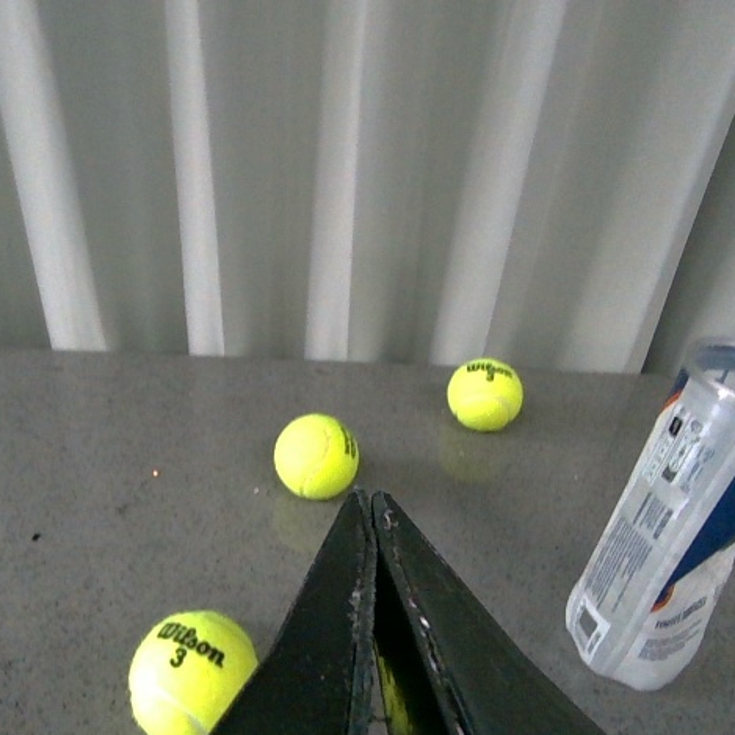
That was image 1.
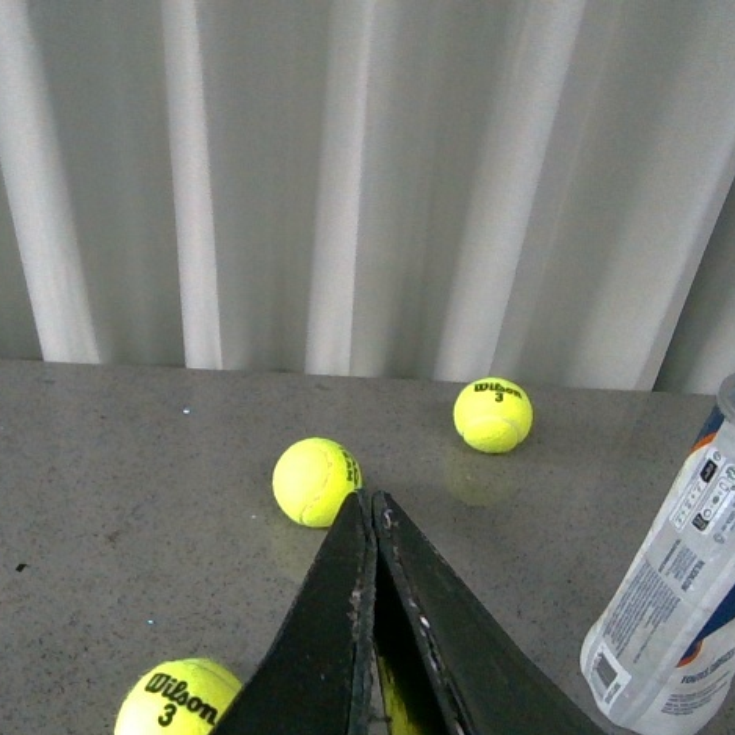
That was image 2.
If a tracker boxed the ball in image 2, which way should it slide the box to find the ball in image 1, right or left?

left

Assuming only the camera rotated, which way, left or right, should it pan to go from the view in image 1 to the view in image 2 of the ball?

left

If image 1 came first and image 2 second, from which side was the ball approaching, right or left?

left

